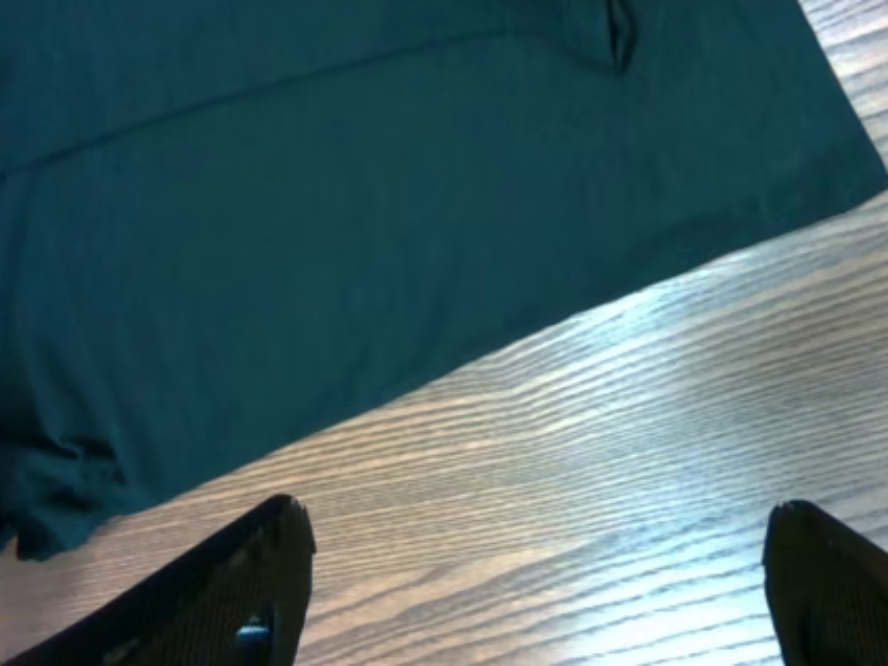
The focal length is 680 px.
1. how do i move the hand so it points straight at the dark fabric at 287,145, left/right and up/down
Report lengths in centimeters. Positive means right and up.
(-11.6, 0.0)
2. Is the dark fabric at 287,145 still farther away than 50 centimetres along the line the tool tip is pointing? Yes or no?
No.
